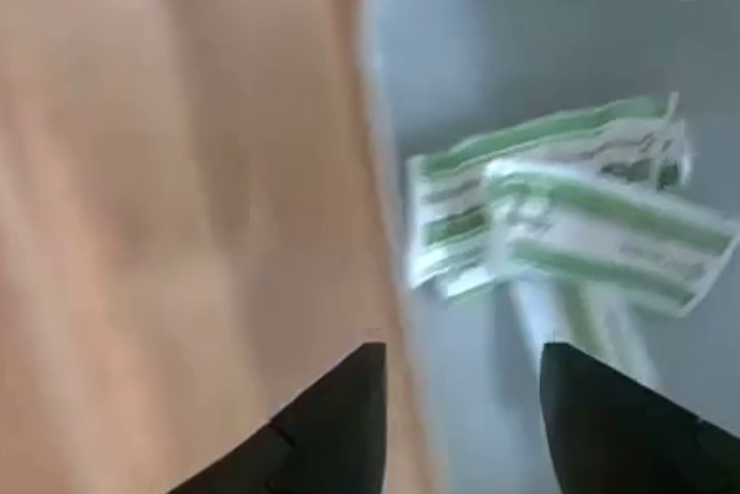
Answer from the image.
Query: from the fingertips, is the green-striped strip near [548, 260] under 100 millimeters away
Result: Yes
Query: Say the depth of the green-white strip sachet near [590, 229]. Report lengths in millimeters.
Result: Approx. 184 millimeters
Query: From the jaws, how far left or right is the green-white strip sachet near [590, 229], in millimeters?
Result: 42 millimeters to the right
